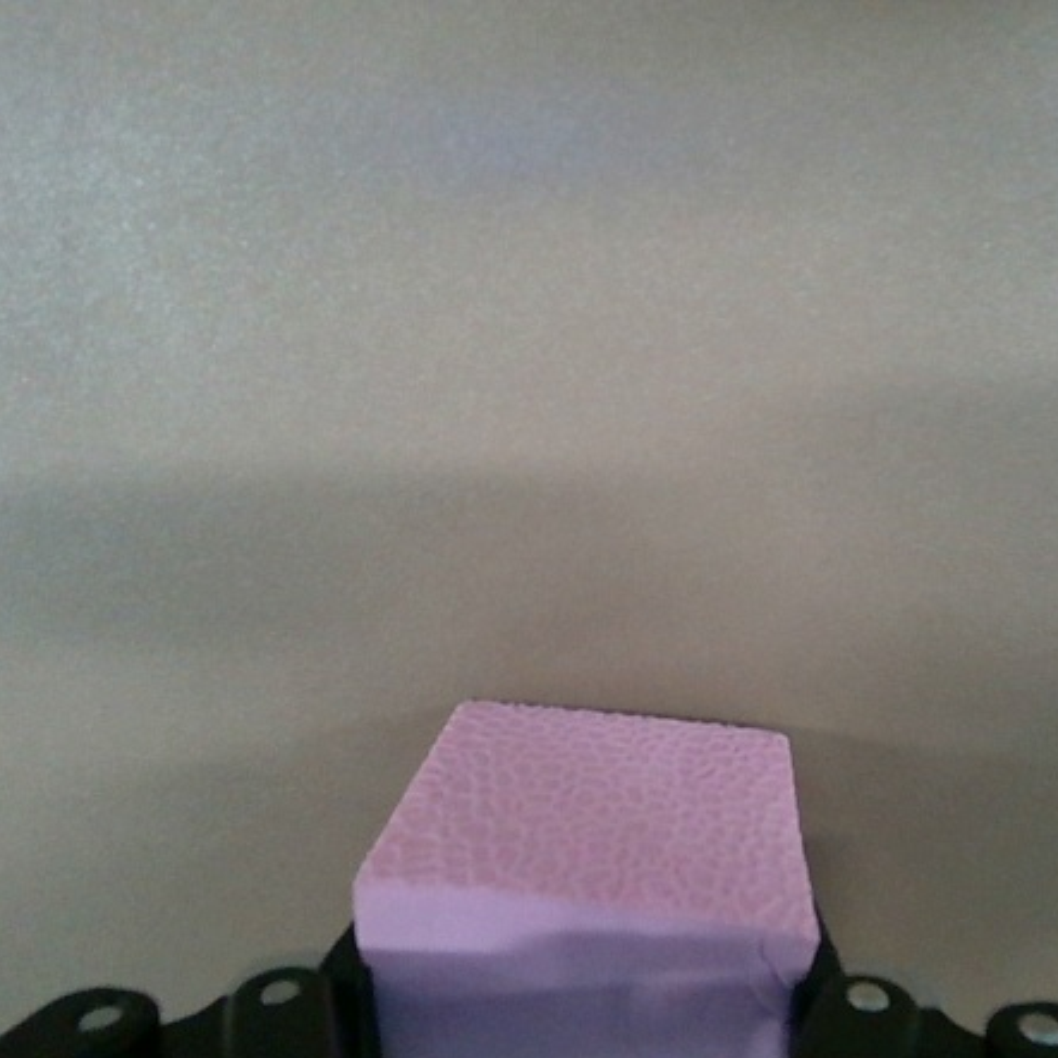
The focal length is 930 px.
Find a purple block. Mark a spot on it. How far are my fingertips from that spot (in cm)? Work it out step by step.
Where the fingertips would meet: at (597, 935), depth ≈ 16.4 cm
Purple block: at (587, 927), depth ≈ 11.3 cm
Ahead = object depth − fingertip depth = 11.3 − 16.4 = -5.1 cm
Right of the fingertips ≈ 0.2 cm
Down from the fingertips ≈ -2.0 cm
Distance = √(ahead² + right² + down²) = √((-5.1)² + 0.2² + (-2.0)²) = 5.5 cm
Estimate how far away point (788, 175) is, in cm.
14.7
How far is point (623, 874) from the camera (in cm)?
11.8
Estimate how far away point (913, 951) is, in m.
0.18
